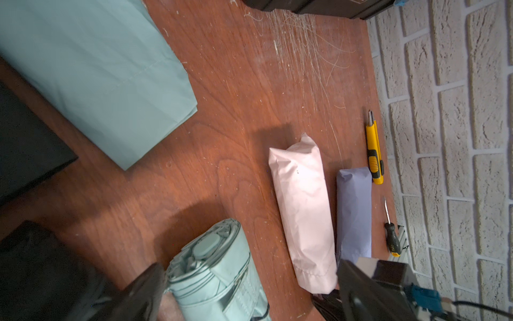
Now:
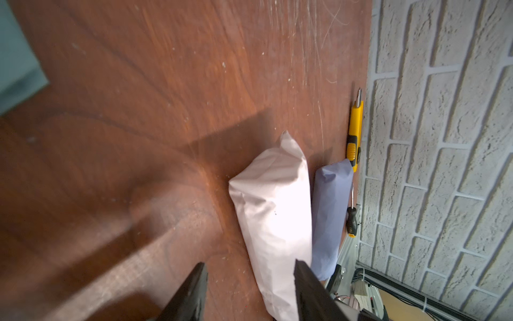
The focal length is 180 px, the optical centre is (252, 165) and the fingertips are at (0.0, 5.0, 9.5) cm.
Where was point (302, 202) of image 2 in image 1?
[316, 171]
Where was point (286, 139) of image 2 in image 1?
[304, 136]
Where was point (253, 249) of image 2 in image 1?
[284, 206]
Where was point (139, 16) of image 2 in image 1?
[224, 83]
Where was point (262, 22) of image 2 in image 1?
[281, 76]
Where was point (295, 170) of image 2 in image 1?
[310, 149]
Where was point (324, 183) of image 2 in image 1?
[344, 183]
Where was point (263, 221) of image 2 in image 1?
[290, 178]
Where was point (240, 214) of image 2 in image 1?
[275, 178]
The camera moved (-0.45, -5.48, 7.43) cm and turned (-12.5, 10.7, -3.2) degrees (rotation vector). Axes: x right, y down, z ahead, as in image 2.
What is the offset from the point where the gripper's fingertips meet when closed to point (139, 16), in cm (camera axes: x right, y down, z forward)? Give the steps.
In image 1: (224, 83)
Lens distortion: small
Without the rotation = (224, 83) rotated by (12.5, -10.7, 3.2) degrees = (188, 20)
Disparity in x = 188 − 139 = 49 px
Pixels from centre = 188 − 252 = -64 px
Depth = (focal length × move right − pixels from centre × move ahead) / disparity = (180 × (-0.45) − (-64) × 7.43) / 49 = (-81 − (-475.52)) / 49 = 394.52 / 49 = 8.1 cm
Right of the camera ≈ -5.1 cm
Down from the camera ≈ -6.3 cm
From the fingertips = (right, down, depth) − fingertips = (-5.1, -6.3, 8.1) − (0.0, 5.0, 9.5) = (-5.1, -11.3, -1.4) cm
Is that point where the fingertips would close? no
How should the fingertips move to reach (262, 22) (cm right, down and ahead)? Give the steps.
In image 1: (281, 76)
Lens distortion: small
Without the rotation = (281, 76) rotated by (12.5, -10.7, 3.2) degrees = (256, 23)
Disparity in x = 256 − 262 = -6 px, too small to triangulate
Estimated depth ≈ 13.5 cm
Right of the camera ≈ 0.8 cm
Down from the camera ≈ -10.1 cm
From the fingertips = (right, down, depth) − fingertips = (0.8, -10.1, 13.5) − (0.0, 5.0, 9.5) = (0.8, -15.1, 4.0) cm
Is that point where the fingertips would close? no
